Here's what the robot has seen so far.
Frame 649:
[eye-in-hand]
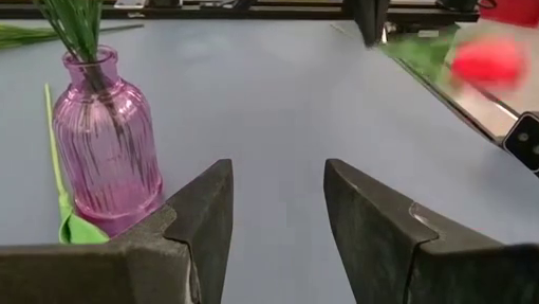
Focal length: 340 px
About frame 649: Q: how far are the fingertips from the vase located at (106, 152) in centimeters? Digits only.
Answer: 14.0
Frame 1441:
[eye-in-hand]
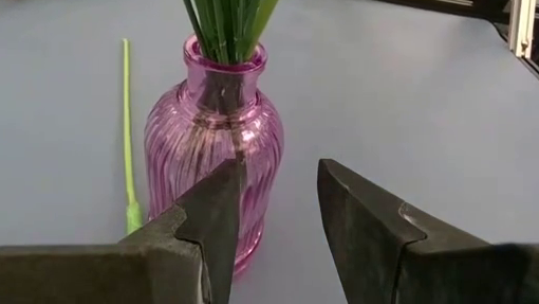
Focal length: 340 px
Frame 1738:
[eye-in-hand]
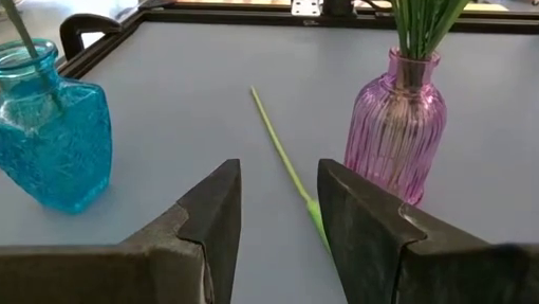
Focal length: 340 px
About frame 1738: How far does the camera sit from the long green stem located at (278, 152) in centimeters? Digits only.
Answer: 33.7
